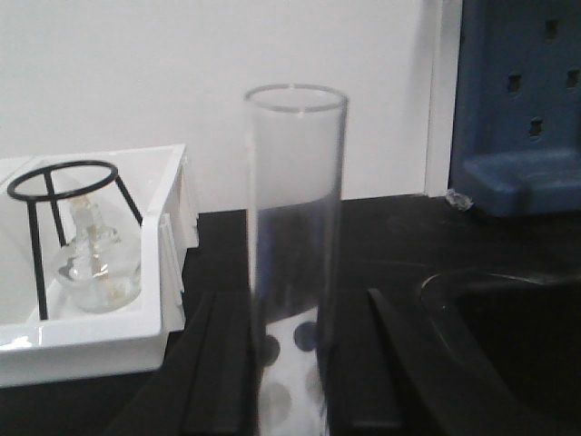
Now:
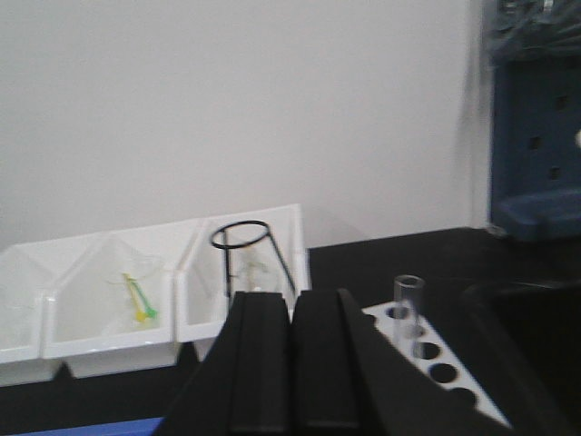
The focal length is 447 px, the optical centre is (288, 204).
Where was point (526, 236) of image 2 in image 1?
[501, 208]
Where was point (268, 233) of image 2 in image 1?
[116, 180]
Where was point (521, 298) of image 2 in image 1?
[495, 294]
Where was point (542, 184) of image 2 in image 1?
[520, 142]
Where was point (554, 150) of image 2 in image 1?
[541, 95]
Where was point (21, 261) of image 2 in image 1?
out of view
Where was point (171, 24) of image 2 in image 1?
out of view
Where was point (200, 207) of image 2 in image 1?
[42, 145]
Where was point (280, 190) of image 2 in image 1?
[165, 127]
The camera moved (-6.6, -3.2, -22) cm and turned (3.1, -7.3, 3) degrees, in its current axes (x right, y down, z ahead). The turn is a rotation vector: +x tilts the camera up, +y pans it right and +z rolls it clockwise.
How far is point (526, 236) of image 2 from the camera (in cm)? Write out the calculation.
Match in image 1: (501, 208)
Lens distortion: small
Corrected for the turn = (501, 208) rotated by (-3.1, 7.3, -3) degrees = (577, 220)
Parallax in x = 577 − 526 = 51 px
Pixels from centre = 577 − 288 = 289 px
Depth = (focal length × move right − pixels from centre × move ahead) / parallax = (447 × (-6.6) − 289 × (-22)) / 51 = (-2950.2 − (-6358)) / 51 = 3407.8 / 51 = 66.8 cm
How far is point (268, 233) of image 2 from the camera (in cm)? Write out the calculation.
Match in image 1: (116, 180)
Lens distortion: small
Corrected for the turn = (116, 180) rotated by (-3.1, 7.3, -3) degrees = (178, 212)
Parallax in x = 178 − 268 = -90 px
Pixels from centre = 178 − 288 = -110 px
Depth = (focal length × move right − pixels from centre × move ahead) / parallax = (447 × (-6.6) − (-110) × (-22)) / (-90) = (-2950.2 − 2420) / (-90) = -5370.2 / (-90) = 59.7 cm
